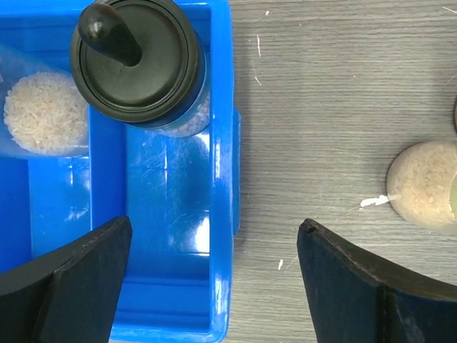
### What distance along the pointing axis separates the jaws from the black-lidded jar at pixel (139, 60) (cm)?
Roughly 5.9 cm.

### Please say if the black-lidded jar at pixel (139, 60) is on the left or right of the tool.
Left.

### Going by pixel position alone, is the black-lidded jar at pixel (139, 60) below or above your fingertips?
Above.

